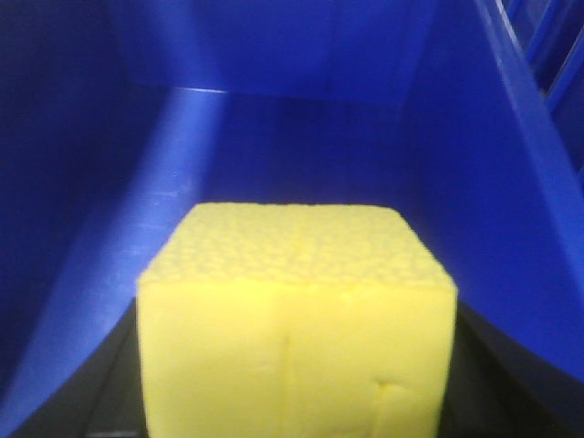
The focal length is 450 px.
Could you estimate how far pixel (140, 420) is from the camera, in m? Pixel (140, 420) sits about 0.076 m away.
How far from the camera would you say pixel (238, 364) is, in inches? Approximately 2.9 in.
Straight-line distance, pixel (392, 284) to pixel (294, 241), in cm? roughly 2.2 cm
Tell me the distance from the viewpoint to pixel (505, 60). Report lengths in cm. Roughly 29.6 cm.
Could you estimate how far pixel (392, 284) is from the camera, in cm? Roughly 7.6 cm from the viewpoint.
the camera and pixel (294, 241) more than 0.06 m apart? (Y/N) Y
